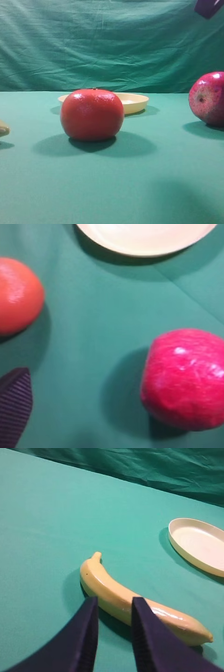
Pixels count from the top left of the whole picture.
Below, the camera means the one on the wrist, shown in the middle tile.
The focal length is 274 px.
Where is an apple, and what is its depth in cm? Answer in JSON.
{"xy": [189, 377], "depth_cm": 18.8}
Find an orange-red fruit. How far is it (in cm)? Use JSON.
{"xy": [0, 295], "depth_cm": 24.0}
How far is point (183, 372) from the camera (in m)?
0.19
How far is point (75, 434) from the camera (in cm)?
25.1
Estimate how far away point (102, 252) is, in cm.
30.4
